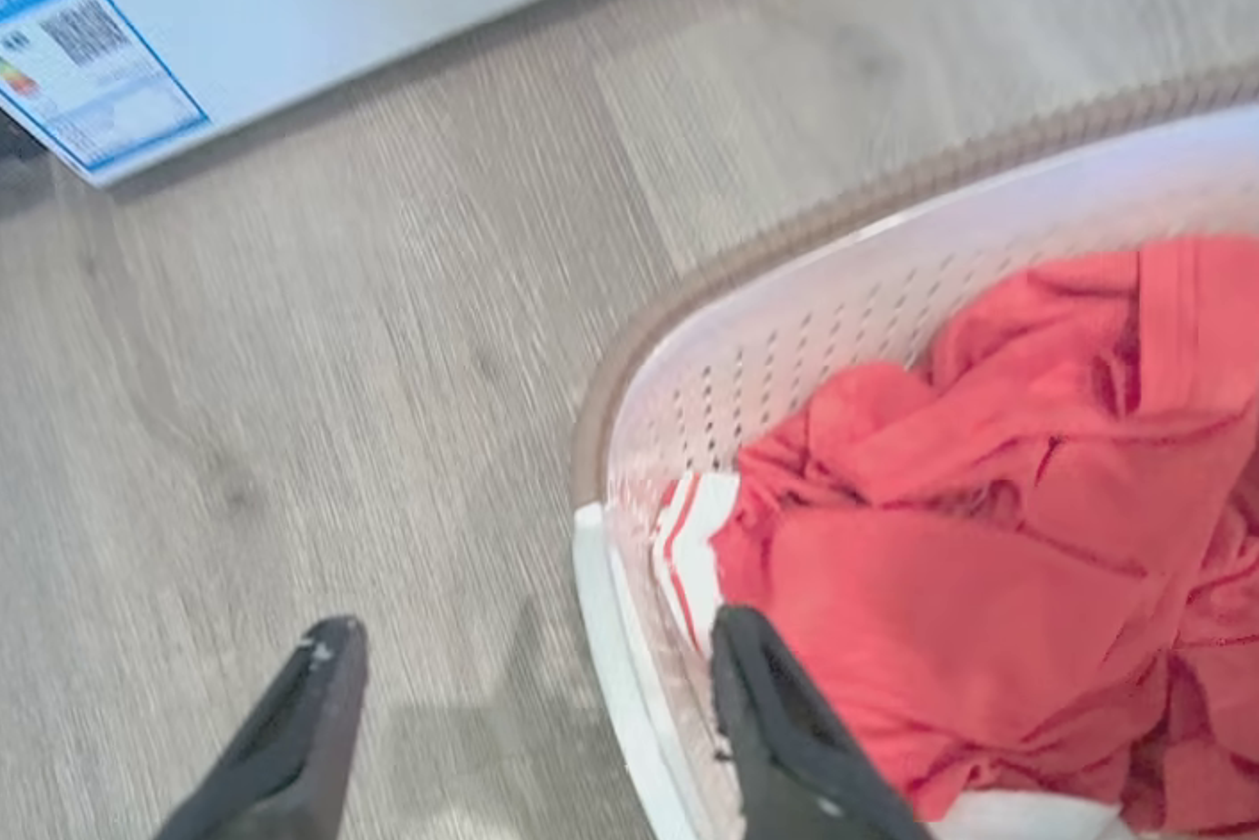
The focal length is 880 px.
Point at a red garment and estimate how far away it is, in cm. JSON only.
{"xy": [1065, 562], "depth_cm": 29.6}
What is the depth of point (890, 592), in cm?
31.0
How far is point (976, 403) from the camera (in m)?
0.31
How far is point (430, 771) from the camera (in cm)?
39.9
